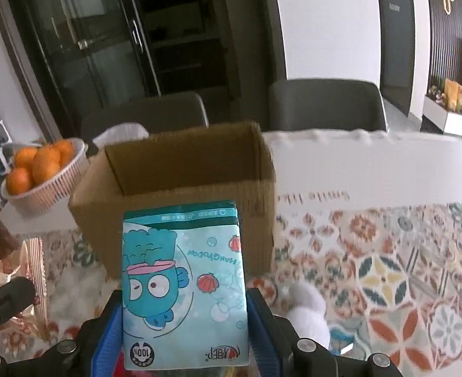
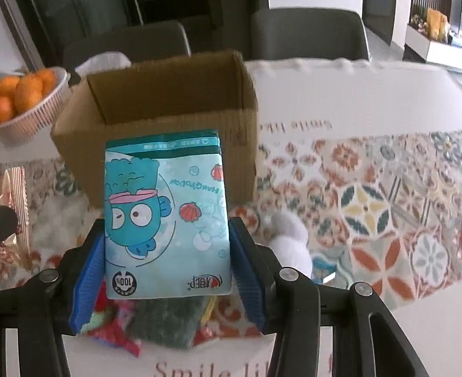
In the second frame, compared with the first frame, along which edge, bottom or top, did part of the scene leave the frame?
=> Top
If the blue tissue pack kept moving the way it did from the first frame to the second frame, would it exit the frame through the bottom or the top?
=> The top
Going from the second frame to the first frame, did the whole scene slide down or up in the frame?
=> Down
